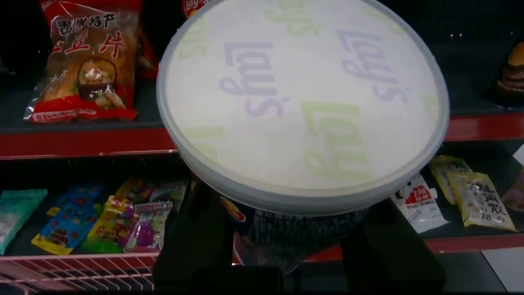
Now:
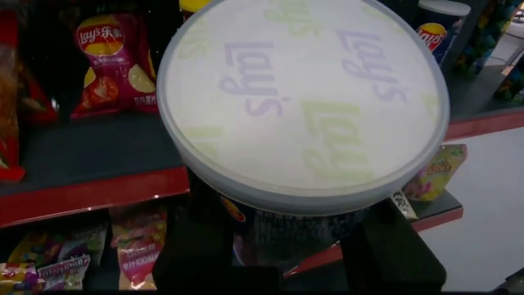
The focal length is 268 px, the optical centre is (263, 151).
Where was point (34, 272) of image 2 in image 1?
[132, 207]
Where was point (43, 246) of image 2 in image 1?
[139, 188]
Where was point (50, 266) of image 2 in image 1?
[143, 205]
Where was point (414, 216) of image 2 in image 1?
[513, 228]
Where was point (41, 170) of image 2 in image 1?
[147, 113]
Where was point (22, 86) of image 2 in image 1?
[139, 47]
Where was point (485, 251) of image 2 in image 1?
out of view
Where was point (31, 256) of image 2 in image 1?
[130, 195]
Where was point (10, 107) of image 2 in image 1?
[130, 62]
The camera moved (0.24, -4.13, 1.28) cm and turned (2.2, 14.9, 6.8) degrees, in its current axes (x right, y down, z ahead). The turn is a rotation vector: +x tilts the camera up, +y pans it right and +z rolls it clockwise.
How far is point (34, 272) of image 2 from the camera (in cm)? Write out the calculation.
Match in image 1: (132, 207)
Lens distortion: small
With the camera's turn undone = (132, 207) rotated by (-2.2, -14.9, -6.8) degrees = (39, 252)
Disparity in y = 252 - 272 = -20 px
Pixels from centre = 252 - 151 = 101 px
Depth = (focal length * move down - pixels from centre * move ahead) / disparity = (268 * (-4.13) - 101 * 1.28) / (-20) = (-1106.84 - 129.28) / (-20) = -1236.12 / (-20) = 61.8 cm
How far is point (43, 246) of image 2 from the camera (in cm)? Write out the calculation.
Match in image 1: (139, 188)
Lens distortion: small
With the camera's turn undone = (139, 188) rotated by (-2.2, -14.9, -6.8) degrees = (46, 228)
Disparity in y = 228 - 246 = -18 px
Pixels from centre = 228 - 151 = 77 px
Depth = (focal length * move down - pixels from centre * move ahead) / disparity = (268 * (-4.13) - 77 * 1.28) / (-18) = (-1106.84 - 98.56) / (-18) = -1205.4 / (-18) = 67.0 cm
